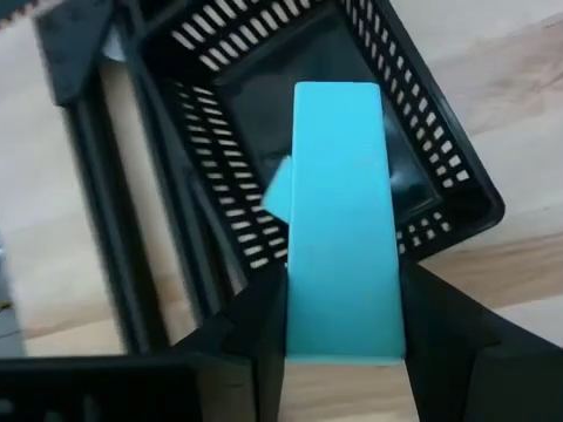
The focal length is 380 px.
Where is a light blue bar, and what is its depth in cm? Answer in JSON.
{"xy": [338, 211], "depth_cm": 10.5}
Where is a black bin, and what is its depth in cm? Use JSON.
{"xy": [455, 176], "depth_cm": 17.1}
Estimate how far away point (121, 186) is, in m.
0.25
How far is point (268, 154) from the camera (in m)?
0.23
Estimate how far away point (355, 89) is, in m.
0.12
